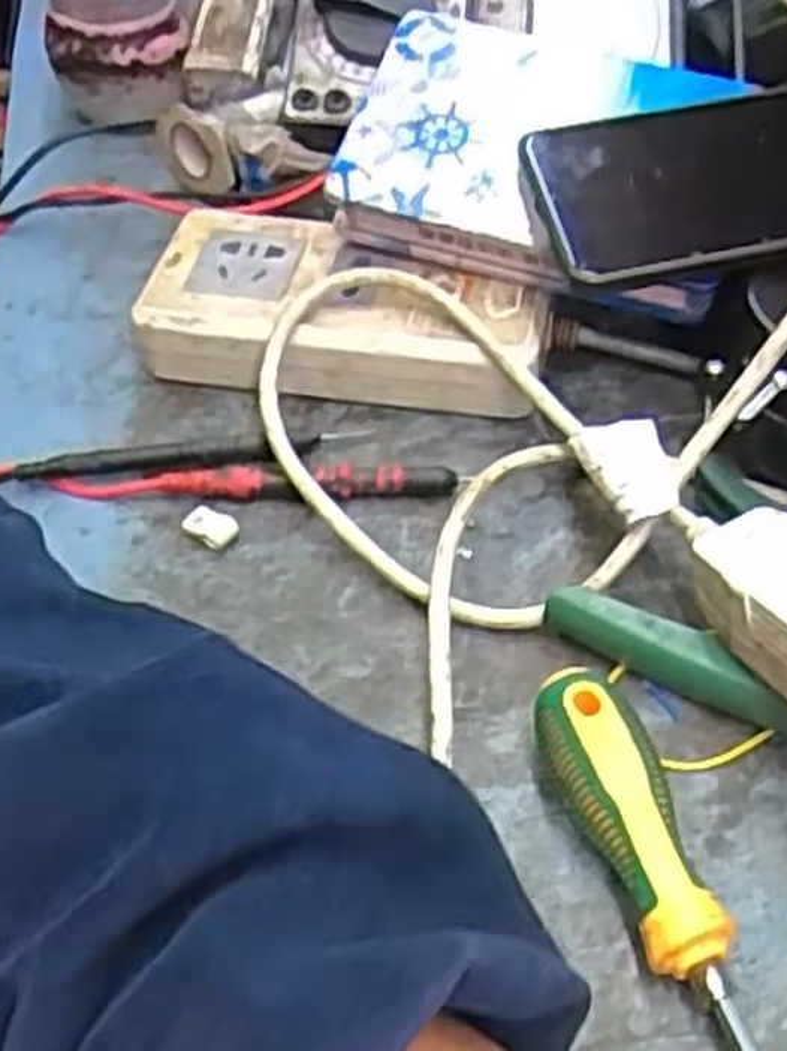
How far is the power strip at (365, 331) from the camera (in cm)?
44.7
